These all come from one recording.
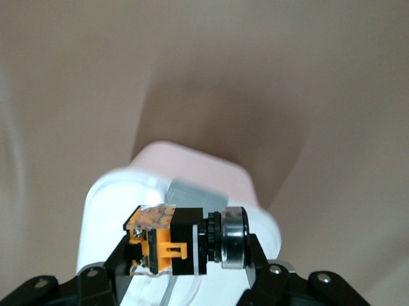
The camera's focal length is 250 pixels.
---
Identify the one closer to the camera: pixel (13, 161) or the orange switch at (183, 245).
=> the orange switch at (183, 245)
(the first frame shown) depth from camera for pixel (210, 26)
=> roughly 31.8 centimetres
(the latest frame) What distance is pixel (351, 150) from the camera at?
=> roughly 38.3 centimetres
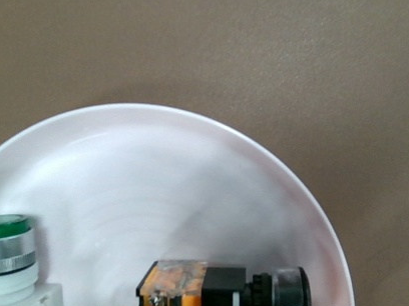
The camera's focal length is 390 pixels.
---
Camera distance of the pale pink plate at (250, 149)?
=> roughly 16.5 centimetres
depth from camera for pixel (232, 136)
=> roughly 16.4 centimetres
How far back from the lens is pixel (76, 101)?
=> roughly 18.4 centimetres
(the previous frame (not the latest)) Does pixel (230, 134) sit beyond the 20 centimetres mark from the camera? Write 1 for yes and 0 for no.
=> 1
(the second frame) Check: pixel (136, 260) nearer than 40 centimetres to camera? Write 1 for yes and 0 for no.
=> 1
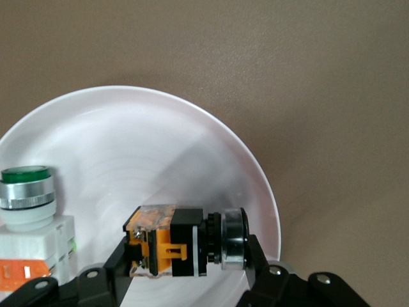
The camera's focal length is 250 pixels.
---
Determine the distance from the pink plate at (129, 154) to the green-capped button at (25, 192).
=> roughly 6.1 centimetres
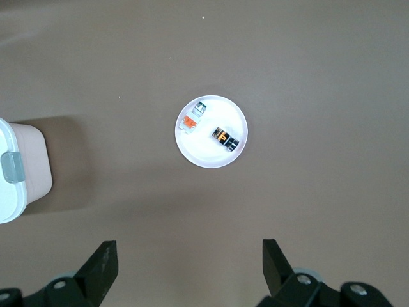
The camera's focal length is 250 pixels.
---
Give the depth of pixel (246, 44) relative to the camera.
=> roughly 62.0 centimetres
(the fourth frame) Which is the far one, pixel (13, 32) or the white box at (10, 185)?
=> pixel (13, 32)
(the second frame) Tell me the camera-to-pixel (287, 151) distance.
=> roughly 17.3 centimetres
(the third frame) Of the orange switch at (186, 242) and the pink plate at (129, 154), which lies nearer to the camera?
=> the orange switch
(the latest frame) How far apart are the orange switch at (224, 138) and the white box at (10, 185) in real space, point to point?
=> roughly 48.5 centimetres
